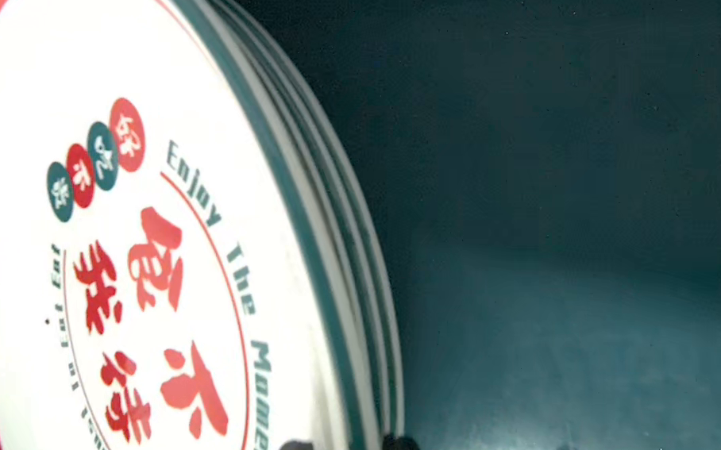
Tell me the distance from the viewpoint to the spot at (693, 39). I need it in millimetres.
99 mm
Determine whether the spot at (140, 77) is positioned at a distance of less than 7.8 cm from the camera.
nope
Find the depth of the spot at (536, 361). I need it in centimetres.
12.9 cm
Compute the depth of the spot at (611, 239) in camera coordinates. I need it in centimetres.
11.5 cm
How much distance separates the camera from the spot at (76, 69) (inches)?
5.5 in
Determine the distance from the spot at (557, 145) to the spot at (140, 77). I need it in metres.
0.099 m
